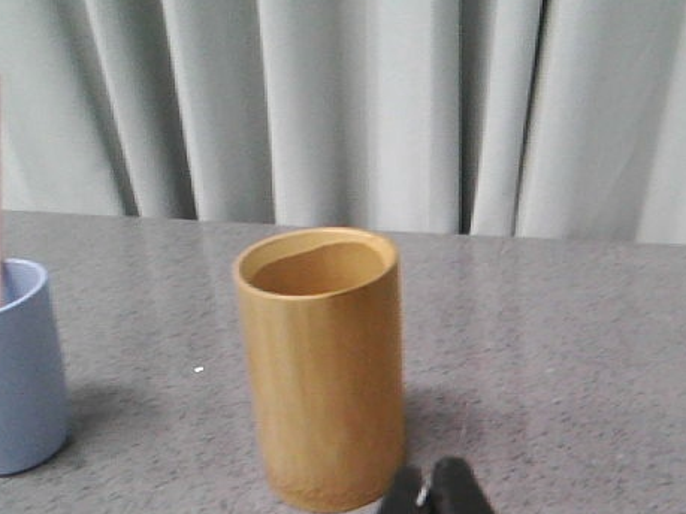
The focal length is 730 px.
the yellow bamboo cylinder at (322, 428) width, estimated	74 mm.
